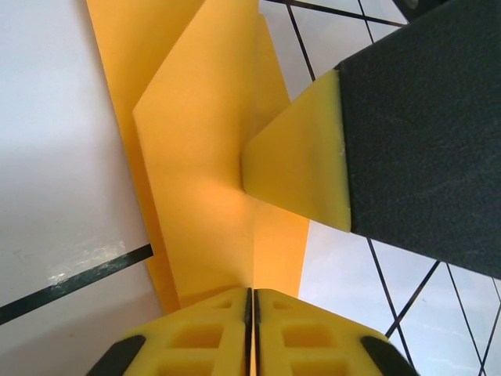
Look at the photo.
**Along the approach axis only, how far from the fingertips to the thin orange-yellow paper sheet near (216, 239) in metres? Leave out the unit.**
0.017

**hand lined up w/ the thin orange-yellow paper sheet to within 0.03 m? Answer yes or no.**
Yes.

